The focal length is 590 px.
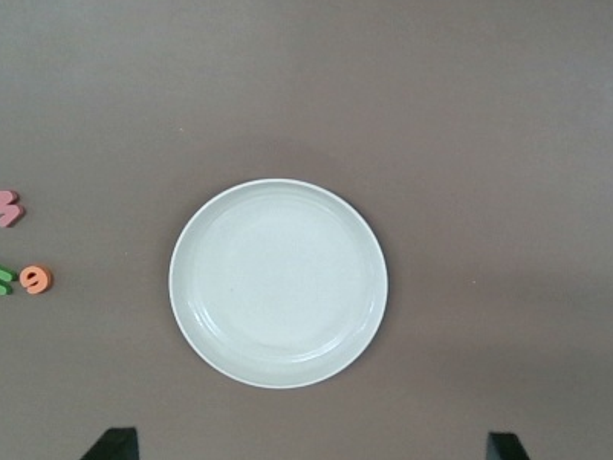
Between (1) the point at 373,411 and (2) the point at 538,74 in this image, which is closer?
(2) the point at 538,74

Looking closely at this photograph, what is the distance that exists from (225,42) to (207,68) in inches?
1.11

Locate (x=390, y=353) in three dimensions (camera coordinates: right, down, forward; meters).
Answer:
(0.083, 0.121, 0.573)

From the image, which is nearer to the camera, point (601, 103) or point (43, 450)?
point (601, 103)

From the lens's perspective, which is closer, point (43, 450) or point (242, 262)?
point (242, 262)

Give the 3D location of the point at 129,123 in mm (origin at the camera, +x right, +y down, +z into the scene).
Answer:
(-160, -97, 552)

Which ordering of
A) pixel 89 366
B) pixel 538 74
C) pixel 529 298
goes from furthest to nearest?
pixel 89 366 > pixel 529 298 > pixel 538 74

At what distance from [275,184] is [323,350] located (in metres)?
0.166

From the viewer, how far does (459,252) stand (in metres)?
0.551

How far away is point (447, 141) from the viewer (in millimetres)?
534

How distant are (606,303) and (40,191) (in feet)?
1.793

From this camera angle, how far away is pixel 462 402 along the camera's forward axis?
0.577 meters

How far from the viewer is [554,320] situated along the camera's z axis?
0.555 metres

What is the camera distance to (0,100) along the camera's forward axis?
1.826 feet

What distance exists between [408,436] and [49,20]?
515 millimetres

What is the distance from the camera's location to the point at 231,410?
595mm

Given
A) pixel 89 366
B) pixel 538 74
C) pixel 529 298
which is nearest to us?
pixel 538 74

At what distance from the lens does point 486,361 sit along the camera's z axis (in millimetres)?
568

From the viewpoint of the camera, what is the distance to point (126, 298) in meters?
0.582

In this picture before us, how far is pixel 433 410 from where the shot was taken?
0.580 meters

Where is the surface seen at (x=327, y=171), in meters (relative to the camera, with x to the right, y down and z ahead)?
(0.021, -0.054, 0.547)

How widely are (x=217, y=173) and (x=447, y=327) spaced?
26.2cm

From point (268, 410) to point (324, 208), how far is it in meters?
0.213
